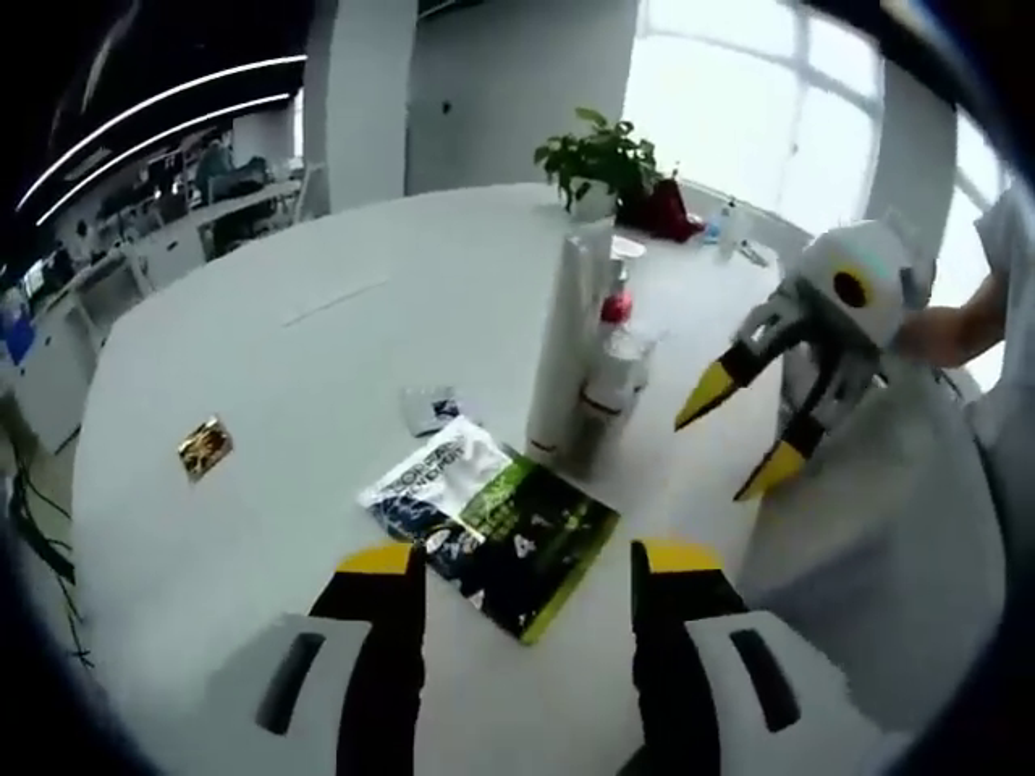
Q: What's the small dark sachet at pixel [429, 409]'s width?
A) 2.8 cm
B) 10.4 cm
C) 5.4 cm
A: C
Q: how far away is the white sachet at pixel [424, 479] from the camera in this shot
A) 14.2 cm
B) 76.5 cm
C) 43.6 cm
D) 24.8 cm
A: D
Q: Estimate how far from the lens the potted plant at pixel [602, 159] is.
A) 75.4 cm
B) 36.2 cm
C) 25.1 cm
D) 52.3 cm
A: A
Q: Of the tall white tube at pixel [566, 332] and the green-and-black sachet at pixel [531, 542], which is a longer way from the camera?
A) the tall white tube
B) the green-and-black sachet
A: B
Q: Depth to the round white table at pixel [293, 324], please.
A) 20.9 cm
B) 72.5 cm
C) 38.9 cm
D) 135.0 cm
A: C
